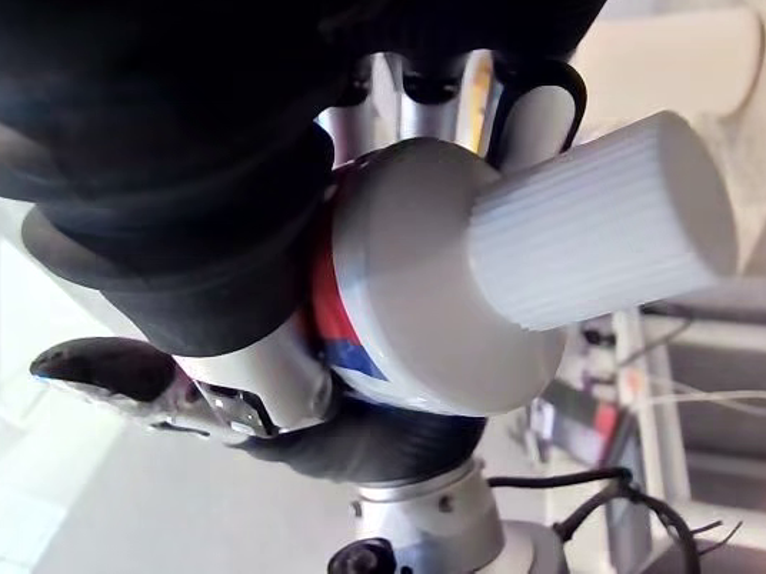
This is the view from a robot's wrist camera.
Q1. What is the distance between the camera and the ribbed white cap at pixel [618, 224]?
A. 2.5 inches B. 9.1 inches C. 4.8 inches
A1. A

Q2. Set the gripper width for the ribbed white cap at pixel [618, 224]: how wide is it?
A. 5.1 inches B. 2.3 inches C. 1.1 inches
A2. C

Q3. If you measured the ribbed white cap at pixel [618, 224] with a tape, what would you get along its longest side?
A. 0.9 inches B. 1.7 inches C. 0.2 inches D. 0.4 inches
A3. B

